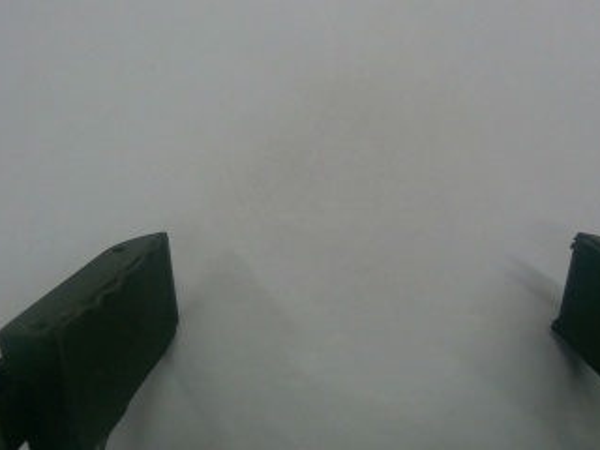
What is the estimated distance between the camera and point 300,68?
135 mm

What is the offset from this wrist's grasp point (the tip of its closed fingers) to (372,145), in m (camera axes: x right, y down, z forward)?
(0.004, -0.030, 0.008)

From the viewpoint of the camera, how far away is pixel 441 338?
0.308 ft

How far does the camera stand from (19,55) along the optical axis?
0.143 metres

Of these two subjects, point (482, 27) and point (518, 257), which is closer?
point (518, 257)

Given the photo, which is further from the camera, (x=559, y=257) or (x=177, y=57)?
(x=177, y=57)

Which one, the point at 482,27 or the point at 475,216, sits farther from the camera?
the point at 482,27

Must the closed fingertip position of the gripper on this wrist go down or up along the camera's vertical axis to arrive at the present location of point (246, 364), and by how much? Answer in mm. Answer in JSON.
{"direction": "down", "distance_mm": 26}

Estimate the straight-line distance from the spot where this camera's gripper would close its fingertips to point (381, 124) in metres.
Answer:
0.039

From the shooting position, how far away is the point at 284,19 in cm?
14.6

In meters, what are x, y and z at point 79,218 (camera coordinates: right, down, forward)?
(-0.059, -0.002, 0.115)

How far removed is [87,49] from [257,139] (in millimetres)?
72

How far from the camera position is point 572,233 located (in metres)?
0.103

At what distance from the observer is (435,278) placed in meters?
0.100

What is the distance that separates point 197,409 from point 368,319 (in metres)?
0.043

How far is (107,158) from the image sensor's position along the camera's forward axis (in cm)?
12.2

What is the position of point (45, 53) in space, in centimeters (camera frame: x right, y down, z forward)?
(-8.5, -5.8, 14.4)

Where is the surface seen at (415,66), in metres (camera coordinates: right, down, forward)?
(0.038, -0.053, 0.132)

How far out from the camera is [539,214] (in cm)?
10.5

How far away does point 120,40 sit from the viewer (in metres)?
0.145

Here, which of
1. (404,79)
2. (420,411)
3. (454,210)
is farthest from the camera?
(404,79)

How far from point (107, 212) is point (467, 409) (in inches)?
4.07

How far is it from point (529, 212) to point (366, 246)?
0.046m

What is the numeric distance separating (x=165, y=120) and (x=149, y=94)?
1.3 centimetres

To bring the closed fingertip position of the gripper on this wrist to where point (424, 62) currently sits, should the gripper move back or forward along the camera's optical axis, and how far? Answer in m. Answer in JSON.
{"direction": "forward", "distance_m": 0.021}

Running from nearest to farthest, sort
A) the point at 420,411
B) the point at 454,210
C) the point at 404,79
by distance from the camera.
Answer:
1. the point at 420,411
2. the point at 454,210
3. the point at 404,79

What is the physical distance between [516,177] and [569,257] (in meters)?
0.026
